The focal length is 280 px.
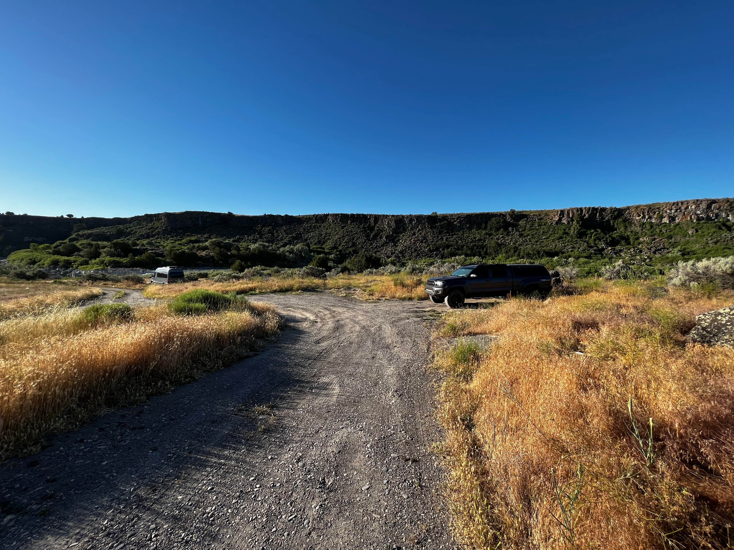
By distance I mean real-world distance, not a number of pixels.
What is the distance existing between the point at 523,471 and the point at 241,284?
2174 centimetres

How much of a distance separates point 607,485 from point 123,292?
27021 millimetres

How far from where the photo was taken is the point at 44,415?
3342 millimetres

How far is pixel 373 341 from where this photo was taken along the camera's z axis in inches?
311

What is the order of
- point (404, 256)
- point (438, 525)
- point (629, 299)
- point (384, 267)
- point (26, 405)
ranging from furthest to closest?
point (404, 256), point (384, 267), point (629, 299), point (26, 405), point (438, 525)

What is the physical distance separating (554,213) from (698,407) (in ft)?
206

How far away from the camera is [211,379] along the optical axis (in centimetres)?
516

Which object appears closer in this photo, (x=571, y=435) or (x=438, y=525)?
(x=438, y=525)

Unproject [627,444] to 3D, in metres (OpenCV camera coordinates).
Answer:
(2.36, 1.54, 2.51)

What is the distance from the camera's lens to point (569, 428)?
2855mm

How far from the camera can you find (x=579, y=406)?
3.10m

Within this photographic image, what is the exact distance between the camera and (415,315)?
11.3 m

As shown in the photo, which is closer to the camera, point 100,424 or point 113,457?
point 113,457

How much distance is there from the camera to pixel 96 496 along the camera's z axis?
2.46m

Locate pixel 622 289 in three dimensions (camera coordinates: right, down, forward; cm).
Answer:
(1023, 57, 1105)

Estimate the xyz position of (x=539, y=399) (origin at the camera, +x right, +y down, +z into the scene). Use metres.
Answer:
(2.14, 1.55, 3.43)

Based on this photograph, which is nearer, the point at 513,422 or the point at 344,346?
the point at 513,422

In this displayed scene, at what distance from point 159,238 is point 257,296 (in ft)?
174

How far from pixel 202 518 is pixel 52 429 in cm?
250

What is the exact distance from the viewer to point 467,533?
6.93 ft

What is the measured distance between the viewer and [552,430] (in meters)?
2.86

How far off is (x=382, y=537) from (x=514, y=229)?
59.2 metres

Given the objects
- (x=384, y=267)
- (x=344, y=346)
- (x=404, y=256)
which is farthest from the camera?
(x=404, y=256)
